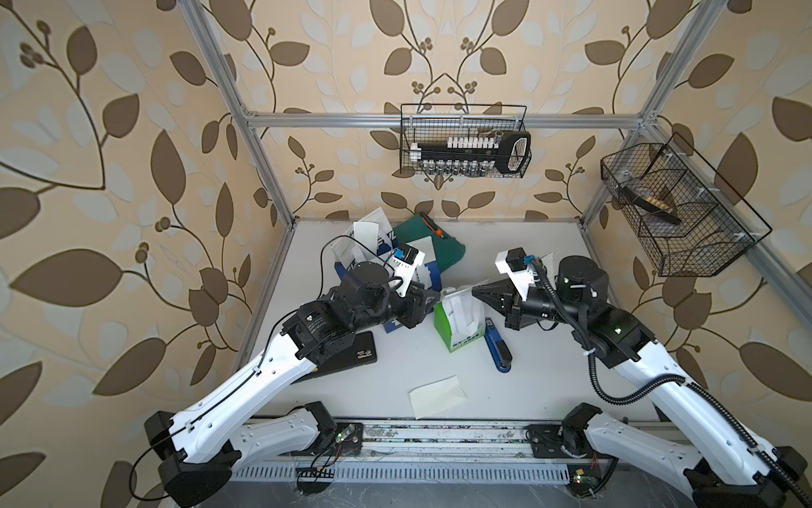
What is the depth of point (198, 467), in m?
0.393
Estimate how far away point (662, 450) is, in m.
0.515
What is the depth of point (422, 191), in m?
1.157
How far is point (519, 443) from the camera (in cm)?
76.3
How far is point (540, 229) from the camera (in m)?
1.221
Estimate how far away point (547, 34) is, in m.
0.786
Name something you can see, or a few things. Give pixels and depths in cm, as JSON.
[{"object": "orange black utility knife", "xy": [424, 217], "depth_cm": 110.2}, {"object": "dark object in right basket", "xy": [628, 194], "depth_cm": 77.4}, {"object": "black tool set in basket", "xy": [509, 151], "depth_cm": 85.4}]
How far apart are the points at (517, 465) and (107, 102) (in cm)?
110.4
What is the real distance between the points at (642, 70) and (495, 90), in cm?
39.2
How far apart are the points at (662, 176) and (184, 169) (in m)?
1.207
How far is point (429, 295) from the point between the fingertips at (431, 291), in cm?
6.8
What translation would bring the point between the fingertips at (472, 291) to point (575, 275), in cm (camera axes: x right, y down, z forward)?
13.5, -4.2, -14.6
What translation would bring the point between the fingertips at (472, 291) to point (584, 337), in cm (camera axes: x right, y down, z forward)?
15.1, 5.4, -13.9
